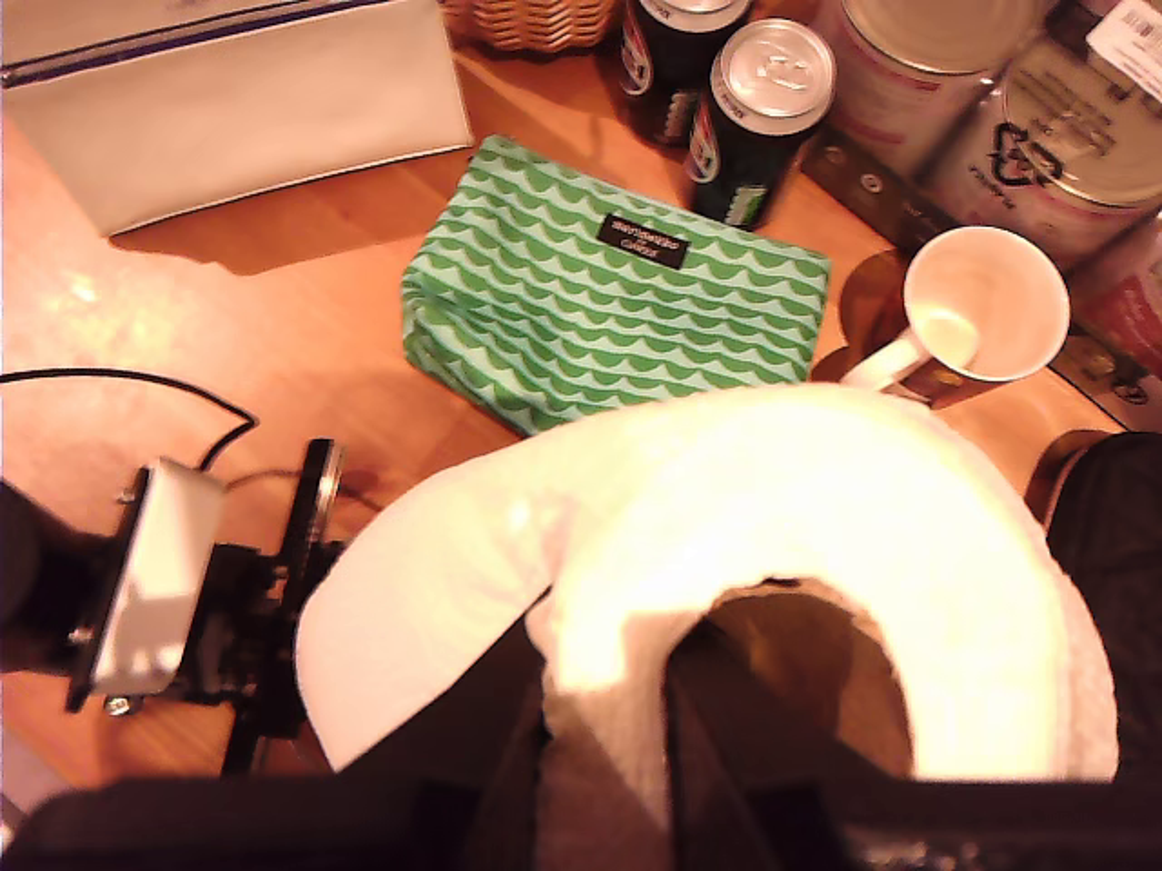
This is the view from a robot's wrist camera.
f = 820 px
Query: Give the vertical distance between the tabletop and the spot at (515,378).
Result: around 0.042 metres
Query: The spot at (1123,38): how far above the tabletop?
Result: around 0.122 metres
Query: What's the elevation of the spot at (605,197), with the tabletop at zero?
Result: around 0.021 metres
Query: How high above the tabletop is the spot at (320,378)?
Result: around 0.000 metres
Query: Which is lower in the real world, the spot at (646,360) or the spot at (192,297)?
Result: the spot at (192,297)
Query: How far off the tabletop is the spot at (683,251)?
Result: around 0.023 metres
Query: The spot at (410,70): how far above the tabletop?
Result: around 0.063 metres
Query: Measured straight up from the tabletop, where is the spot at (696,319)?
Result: around 0.034 metres
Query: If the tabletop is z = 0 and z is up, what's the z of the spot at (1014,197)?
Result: around 0.093 metres
